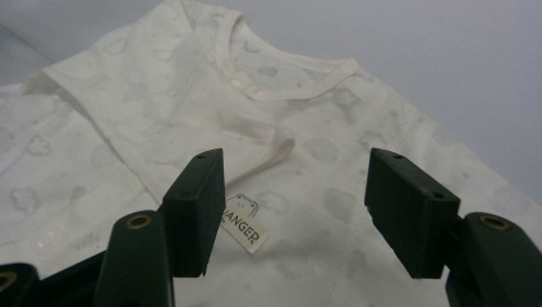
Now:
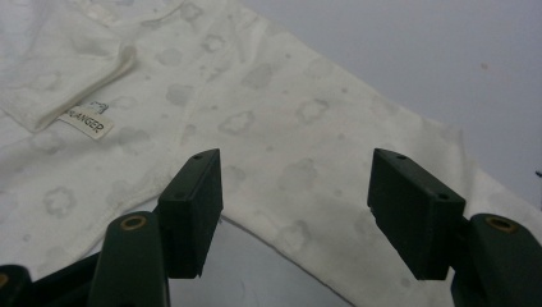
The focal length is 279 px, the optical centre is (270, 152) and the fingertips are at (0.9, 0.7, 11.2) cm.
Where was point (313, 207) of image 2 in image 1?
out of view
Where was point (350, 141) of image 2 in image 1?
out of view
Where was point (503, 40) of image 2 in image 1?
out of view
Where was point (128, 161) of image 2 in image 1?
[283, 287]
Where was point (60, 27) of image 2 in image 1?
[210, 98]
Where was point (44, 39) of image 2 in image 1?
[189, 107]
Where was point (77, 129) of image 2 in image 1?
[230, 235]
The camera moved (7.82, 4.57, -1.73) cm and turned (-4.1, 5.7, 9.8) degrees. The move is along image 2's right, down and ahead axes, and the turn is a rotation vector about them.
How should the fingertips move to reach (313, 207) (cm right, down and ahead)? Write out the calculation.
In image 1: out of view, so can't triangulate
Estimated depth ≈ 13.0 cm
Right of the camera = (x − centre x) × depth / focal length = (313 − 270) × 13.0 / 279 = 2.0 cm
Down from the camera = (y − centre y) × depth / focal length = (207 − 152) × 13.0 / 279 = 2.6 cm
Offset = (right, down, depth) − fingertips = (2.0, 2.6, 13.0) − (0.9, 0.7, 11.2) = (1.1, 1.9, 1.8) cm
Between the fingers? no
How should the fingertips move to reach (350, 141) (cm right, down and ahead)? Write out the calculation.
In image 1: out of view, so can't triangulate
Estimated depth ≈ 14.5 cm
Right of the camera = (x − centre x) × depth / focal length = (350 − 270) × 14.5 / 279 = 4.2 cm
Down from the camera = (y − centre y) × depth / focal length = (141 − 152) × 14.5 / 279 = -0.6 cm
Offset = (right, down, depth) − fingertips = (4.2, -0.6, 14.5) − (0.9, 0.7, 11.2) = (3.3, -1.3, 3.3) cm
Between the fingers? no
